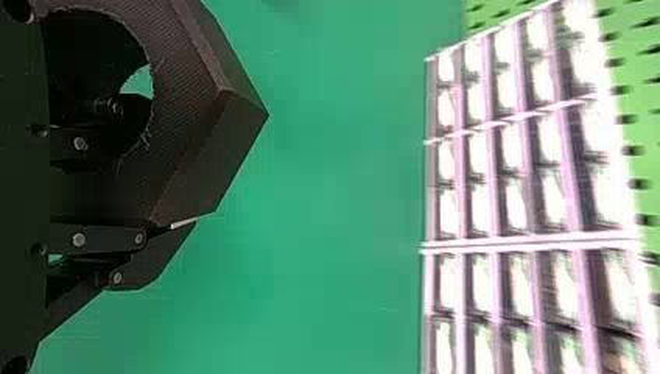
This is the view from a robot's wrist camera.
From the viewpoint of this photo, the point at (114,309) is 0.206 meters away.
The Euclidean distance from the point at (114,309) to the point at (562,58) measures 0.524 meters.
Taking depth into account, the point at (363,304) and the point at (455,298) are 0.127 meters apart.
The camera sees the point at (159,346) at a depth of 0.220 meters.
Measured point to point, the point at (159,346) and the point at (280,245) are 0.120 meters apart.
